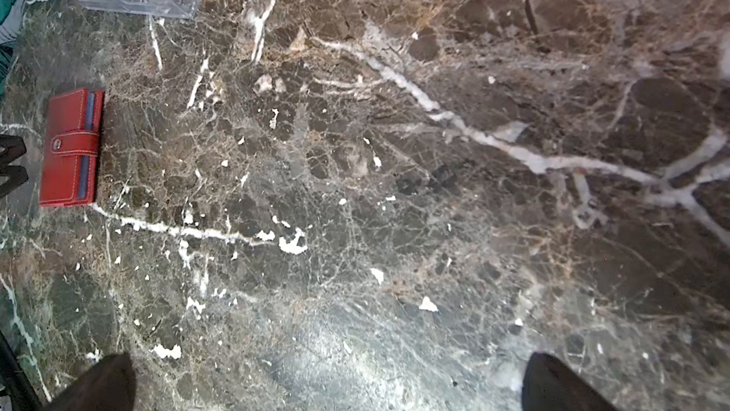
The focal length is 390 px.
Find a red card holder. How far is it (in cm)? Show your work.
Position in the image: (67, 188)
Endpoints: (66, 205), (76, 90)
Apparent size = sqrt((76 - 66)**2 + (205 - 90)**2) = 115 px
True size ~ 10.4 cm
Distance = focal length * true size / apparent size = 390 * 10.4 / 115 = 35.3 cm
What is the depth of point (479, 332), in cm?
17.1
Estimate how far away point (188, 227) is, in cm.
28.9
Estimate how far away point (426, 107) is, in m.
0.198
